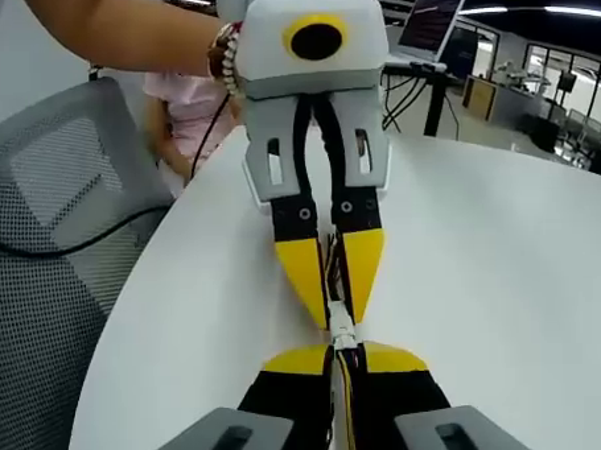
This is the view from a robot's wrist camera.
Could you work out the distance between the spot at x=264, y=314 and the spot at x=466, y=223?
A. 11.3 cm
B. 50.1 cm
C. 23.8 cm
C. 23.8 cm
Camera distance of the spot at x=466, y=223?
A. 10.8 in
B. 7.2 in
A. 10.8 in
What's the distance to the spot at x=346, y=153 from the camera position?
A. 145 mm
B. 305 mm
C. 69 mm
A. 145 mm
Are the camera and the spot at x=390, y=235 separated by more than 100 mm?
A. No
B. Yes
B. Yes
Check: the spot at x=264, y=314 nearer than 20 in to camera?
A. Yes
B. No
A. Yes
